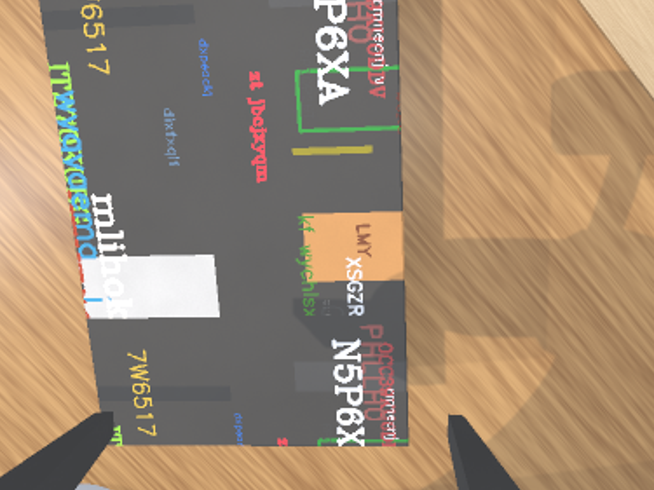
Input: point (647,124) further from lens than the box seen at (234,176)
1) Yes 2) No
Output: 1) Yes
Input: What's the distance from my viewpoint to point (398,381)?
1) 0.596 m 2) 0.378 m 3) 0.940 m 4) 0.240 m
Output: 4) 0.240 m
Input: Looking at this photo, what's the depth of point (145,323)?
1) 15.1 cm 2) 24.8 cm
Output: 2) 24.8 cm
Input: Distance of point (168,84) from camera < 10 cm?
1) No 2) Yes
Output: 1) No
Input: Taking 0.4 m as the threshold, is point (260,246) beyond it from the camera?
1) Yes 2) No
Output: 2) No
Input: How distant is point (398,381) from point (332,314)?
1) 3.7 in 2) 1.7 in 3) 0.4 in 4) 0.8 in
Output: 2) 1.7 in
